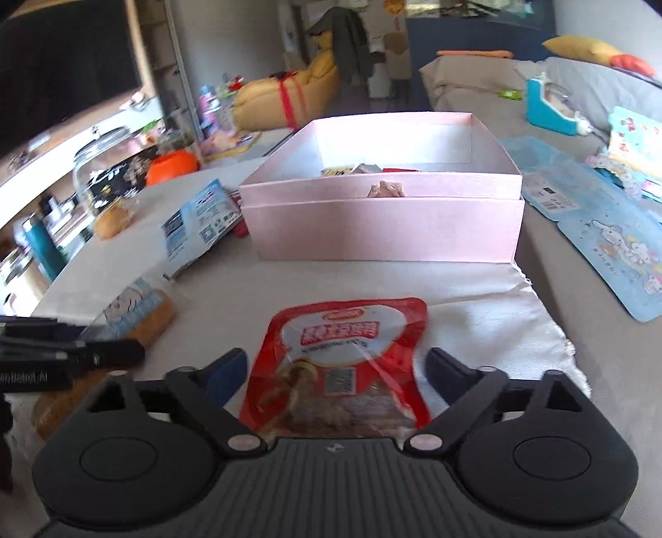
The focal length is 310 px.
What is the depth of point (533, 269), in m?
0.316
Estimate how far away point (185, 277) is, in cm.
24.2
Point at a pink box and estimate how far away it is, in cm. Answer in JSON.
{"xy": [460, 210], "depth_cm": 17.8}
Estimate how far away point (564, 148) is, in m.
0.556
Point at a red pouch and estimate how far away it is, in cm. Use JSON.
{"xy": [334, 371], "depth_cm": 11.5}
